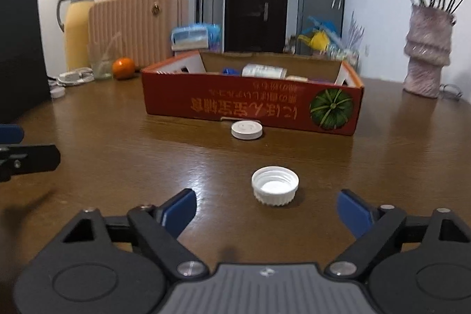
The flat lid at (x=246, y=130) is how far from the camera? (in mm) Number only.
330

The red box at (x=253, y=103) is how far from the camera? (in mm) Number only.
349

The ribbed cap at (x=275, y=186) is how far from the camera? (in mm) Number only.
223

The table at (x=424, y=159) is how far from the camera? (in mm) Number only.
299

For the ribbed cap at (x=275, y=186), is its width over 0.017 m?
Yes.

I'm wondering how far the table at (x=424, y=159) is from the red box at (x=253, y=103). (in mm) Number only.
244

